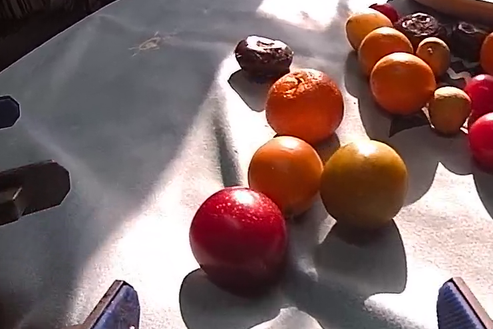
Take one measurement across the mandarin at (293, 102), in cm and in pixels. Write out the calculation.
True size: about 4.3 cm
Edges: (267, 95), (343, 115)
Size in the image = sqrt((343 - 267)^2 + (115 - 95)^2) = 79 px
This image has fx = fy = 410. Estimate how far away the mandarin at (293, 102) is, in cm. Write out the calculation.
Depth = focal length * true size / size in the image = 410 * 4.3 / 79 = 22.3 cm
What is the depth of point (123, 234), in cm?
18.5
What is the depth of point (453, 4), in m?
0.30
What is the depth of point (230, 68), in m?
0.30
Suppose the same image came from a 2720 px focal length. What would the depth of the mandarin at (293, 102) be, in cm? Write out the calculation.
Depth = focal length * true size / size in the image = 2720 * 4.3 / 79 = 148.1 cm
